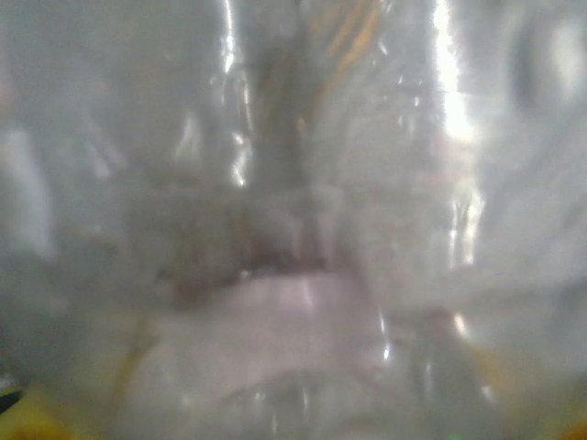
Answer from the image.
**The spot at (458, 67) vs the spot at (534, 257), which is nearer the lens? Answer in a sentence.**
The spot at (458, 67) is nearer the lens.

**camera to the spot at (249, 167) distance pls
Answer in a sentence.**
That's 3.3 in.

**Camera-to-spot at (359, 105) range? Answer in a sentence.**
I'd estimate 3.1 in.

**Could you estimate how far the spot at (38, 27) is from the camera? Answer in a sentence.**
It's about 2.7 in away.

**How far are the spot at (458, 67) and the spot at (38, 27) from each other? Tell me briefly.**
Looks like 3.5 in.

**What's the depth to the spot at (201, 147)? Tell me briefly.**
Maybe 3.2 in.

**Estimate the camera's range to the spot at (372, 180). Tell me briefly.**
3.5 in from the camera.

